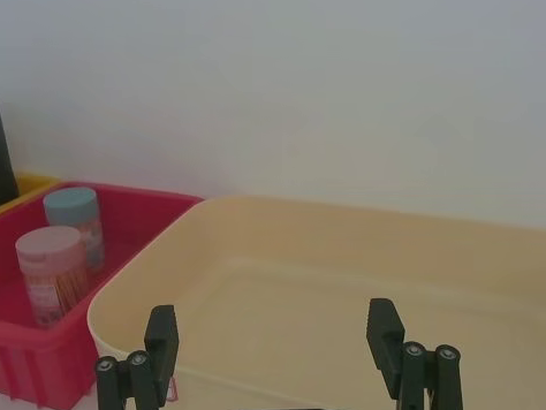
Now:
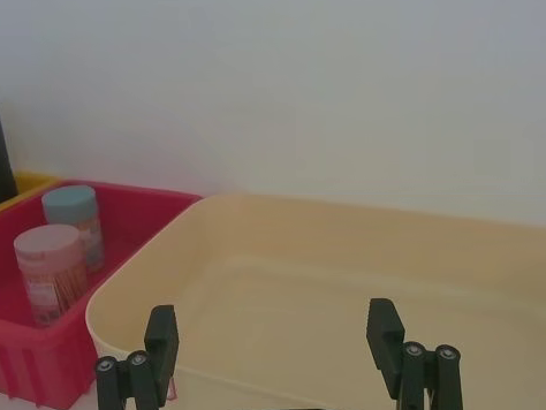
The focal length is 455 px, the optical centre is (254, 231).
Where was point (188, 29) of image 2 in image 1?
[189, 31]
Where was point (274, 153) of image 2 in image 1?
[275, 155]
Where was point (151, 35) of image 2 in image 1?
[152, 37]
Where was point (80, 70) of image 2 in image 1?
[81, 72]
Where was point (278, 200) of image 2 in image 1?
[278, 202]
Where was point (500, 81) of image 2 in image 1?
[500, 83]
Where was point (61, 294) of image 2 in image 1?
[62, 295]
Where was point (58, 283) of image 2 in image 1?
[59, 285]
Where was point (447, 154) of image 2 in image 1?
[447, 156]
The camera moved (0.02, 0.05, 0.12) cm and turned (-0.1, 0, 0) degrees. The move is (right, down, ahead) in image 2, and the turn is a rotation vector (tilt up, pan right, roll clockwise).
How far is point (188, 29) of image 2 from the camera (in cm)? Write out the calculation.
In image 1: (189, 31)
Lens distortion: small
Without the rotation = (189, 31) rotated by (0.1, 0, 0) degrees = (189, 30)
Parallax in x = 189 − 188 = 1 px, too small to triangulate
Depth ≈ 40.9 cm
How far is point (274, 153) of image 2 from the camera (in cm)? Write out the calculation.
In image 1: (275, 155)
Lens distortion: small
Without the rotation = (275, 155) rotated by (0.1, 0, 0) degrees = (275, 154)
Parallax in x = 275 − 274 = 1 px, too small to triangulate
Depth ≈ 43.5 cm
